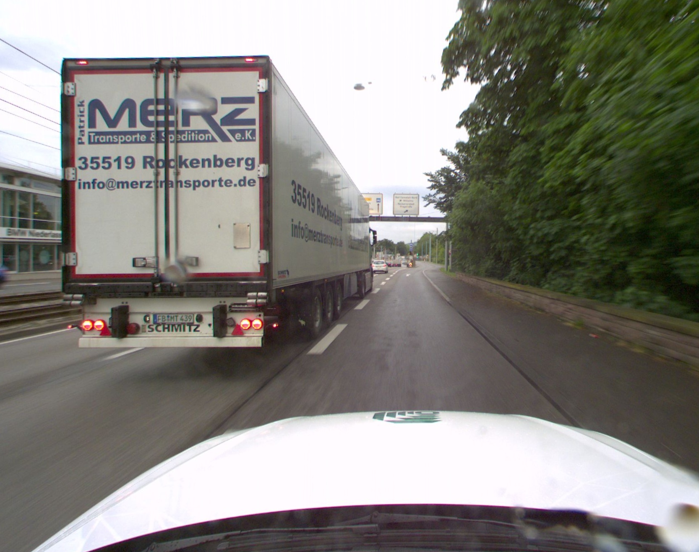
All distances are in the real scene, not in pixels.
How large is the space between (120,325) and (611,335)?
23.9 ft

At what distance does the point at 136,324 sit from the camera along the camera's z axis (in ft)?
15.7

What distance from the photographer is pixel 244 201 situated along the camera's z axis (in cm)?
448

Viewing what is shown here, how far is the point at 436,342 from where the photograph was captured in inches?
289

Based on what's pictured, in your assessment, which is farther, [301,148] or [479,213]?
[479,213]

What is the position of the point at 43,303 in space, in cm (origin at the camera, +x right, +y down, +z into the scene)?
(-990, 84, 1478)

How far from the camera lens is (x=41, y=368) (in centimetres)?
659

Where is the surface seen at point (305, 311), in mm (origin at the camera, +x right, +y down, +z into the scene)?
(-711, 570, 6990)

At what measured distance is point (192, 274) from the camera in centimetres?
459

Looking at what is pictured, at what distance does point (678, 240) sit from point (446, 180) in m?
23.7

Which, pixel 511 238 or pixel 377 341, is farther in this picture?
pixel 511 238

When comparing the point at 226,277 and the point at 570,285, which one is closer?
the point at 226,277

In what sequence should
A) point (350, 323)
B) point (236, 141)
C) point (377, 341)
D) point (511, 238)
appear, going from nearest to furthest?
point (236, 141), point (377, 341), point (350, 323), point (511, 238)

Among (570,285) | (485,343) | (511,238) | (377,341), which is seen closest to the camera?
(485,343)

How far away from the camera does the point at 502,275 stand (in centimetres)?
1813

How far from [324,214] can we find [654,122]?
5801 millimetres

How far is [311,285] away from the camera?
745 centimetres

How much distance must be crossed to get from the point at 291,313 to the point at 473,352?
3.06 metres

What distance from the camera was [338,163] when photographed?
1010 cm

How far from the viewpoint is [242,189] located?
4.49 m

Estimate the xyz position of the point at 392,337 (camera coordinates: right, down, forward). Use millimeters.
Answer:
(860, 1192, 8006)

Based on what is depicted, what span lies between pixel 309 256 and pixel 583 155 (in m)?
6.20

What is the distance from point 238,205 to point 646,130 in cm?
483
